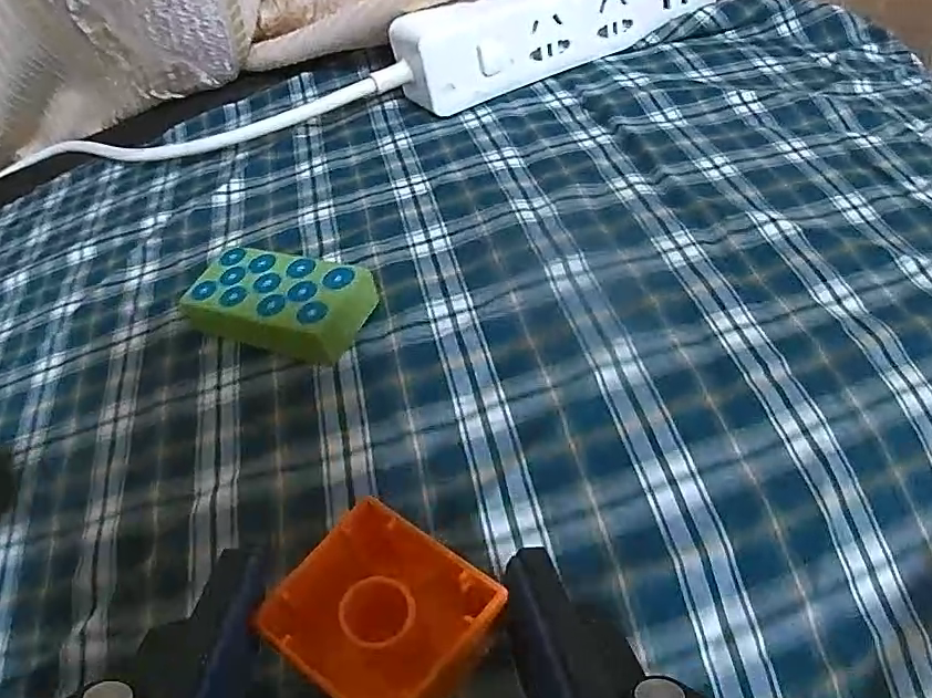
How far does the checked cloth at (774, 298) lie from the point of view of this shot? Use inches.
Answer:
approximately 7 in
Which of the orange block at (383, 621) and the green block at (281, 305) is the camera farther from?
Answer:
the green block
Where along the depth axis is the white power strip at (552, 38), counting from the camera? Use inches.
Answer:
approximately 11 in
